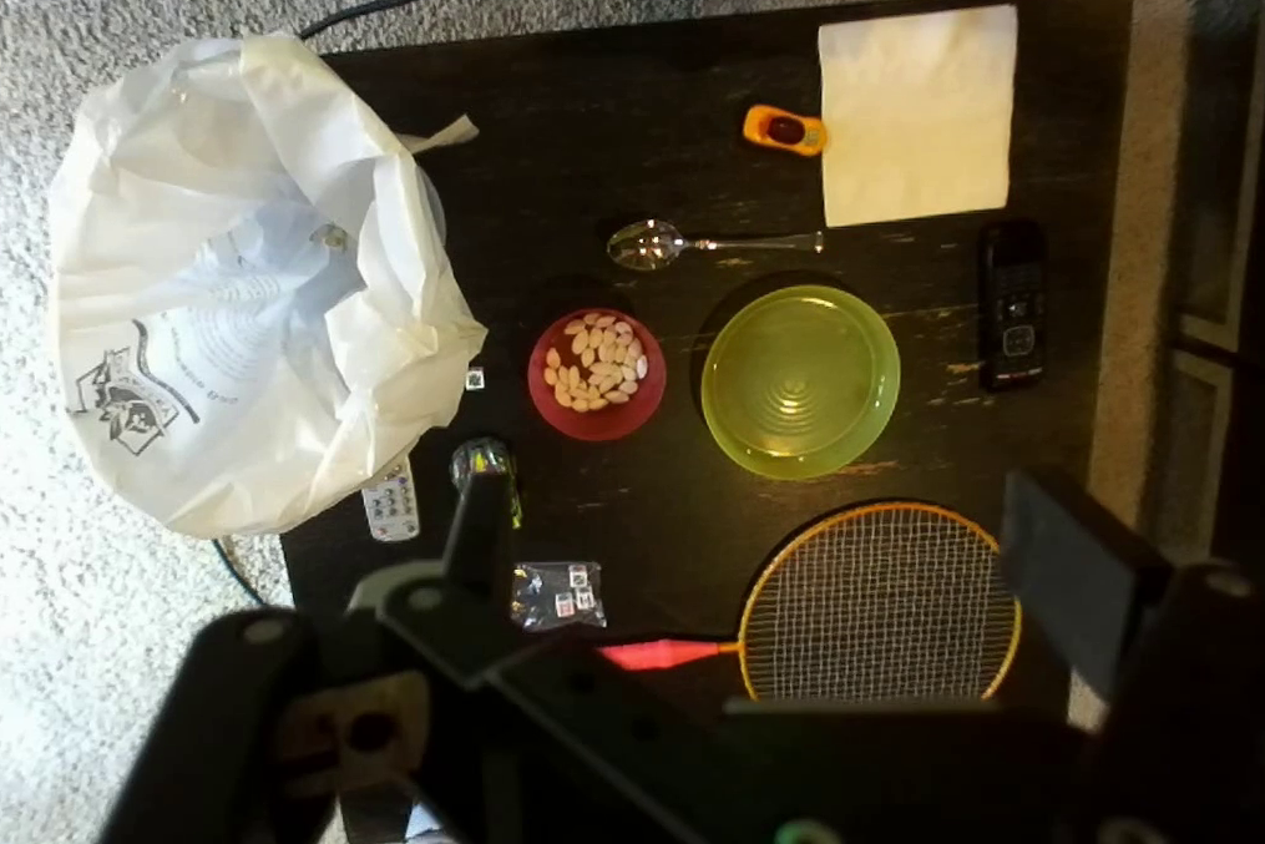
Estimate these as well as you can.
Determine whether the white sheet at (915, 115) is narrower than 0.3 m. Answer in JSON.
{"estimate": true}

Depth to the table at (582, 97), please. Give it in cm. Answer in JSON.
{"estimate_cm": 76.9}

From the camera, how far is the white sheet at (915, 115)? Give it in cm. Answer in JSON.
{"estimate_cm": 78.1}

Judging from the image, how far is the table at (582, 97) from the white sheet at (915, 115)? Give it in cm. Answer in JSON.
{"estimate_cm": 28.5}

